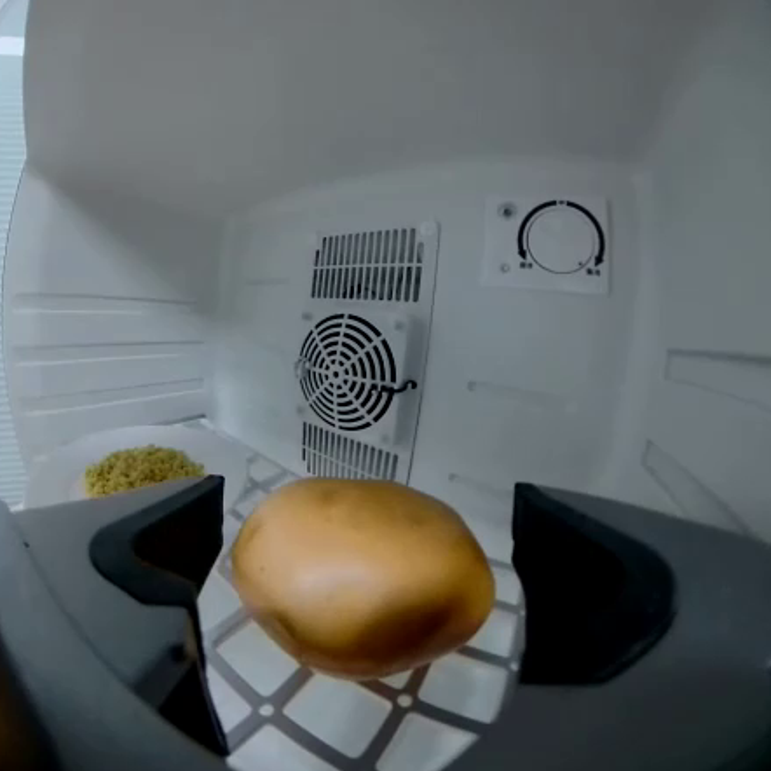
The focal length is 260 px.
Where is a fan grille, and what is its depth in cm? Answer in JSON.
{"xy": [347, 361], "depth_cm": 16.9}
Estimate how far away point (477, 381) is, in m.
0.14
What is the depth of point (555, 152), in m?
0.10
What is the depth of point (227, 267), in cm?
25.0
